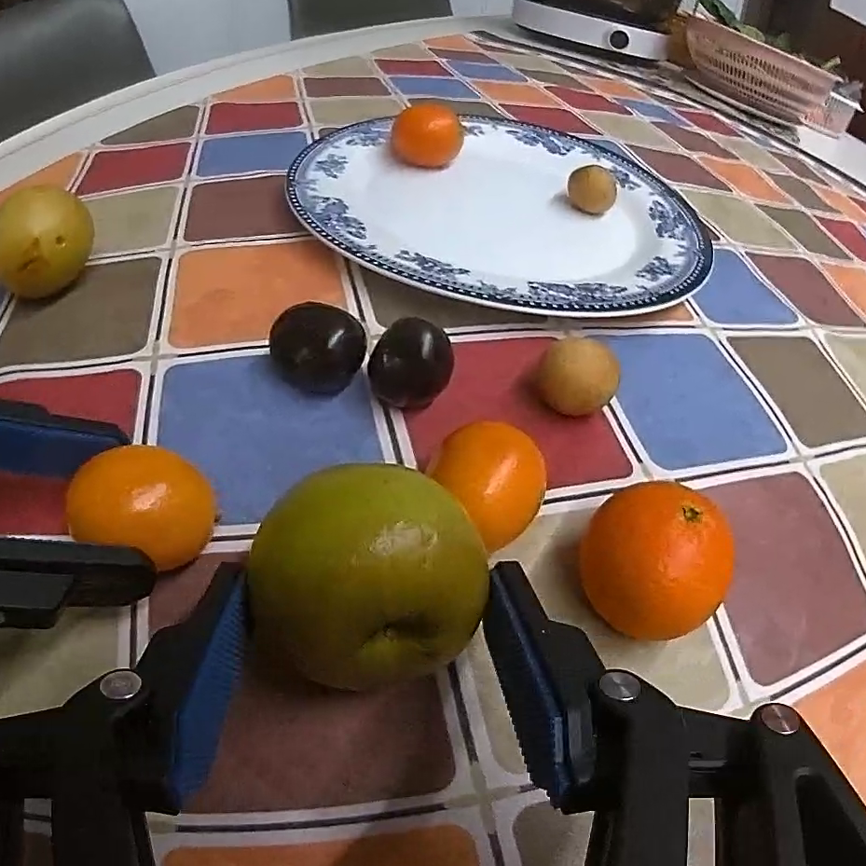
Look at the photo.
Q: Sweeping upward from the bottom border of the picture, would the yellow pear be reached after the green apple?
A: yes
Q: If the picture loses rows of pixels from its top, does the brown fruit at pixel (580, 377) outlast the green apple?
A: no
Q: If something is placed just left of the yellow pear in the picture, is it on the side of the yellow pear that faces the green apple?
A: no
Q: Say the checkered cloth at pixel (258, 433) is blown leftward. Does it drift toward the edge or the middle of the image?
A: the edge
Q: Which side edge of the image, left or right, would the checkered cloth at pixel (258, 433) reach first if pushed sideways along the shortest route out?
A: left
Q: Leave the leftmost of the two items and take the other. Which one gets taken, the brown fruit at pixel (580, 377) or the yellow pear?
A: the brown fruit
